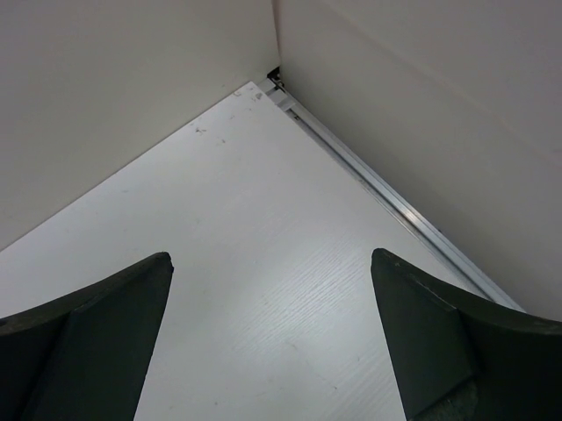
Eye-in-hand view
[request] How far away from the viewer does the surface at (128, 307) sit?
[reply] Approx. 10.7 cm
[request] Between the surface at (157, 237) and the surface at (23, 203), what's the distance?
[reply] Approx. 16.3 cm
[request] What is the Euclidean distance between the surface at (128, 307) and the surface at (105, 259)?
[reply] Approx. 36.6 cm
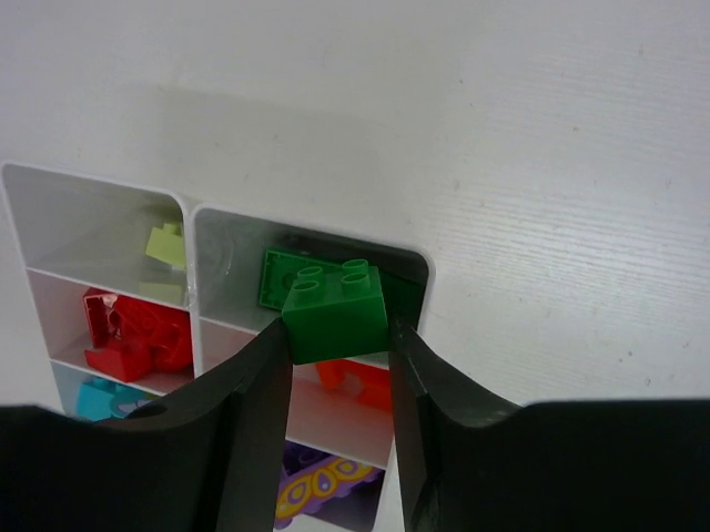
[request] How far away from the viewer does the surface at (290, 443) sit?
[reply] Approx. 21.7 cm
[request] Between the surface at (316, 92) and the surface at (290, 443), what's the distance?
[reply] Approx. 22.2 cm
[request] What is the Euclidean distance between the surface at (572, 294) and the surface at (601, 227)?
[reply] Approx. 4.3 cm
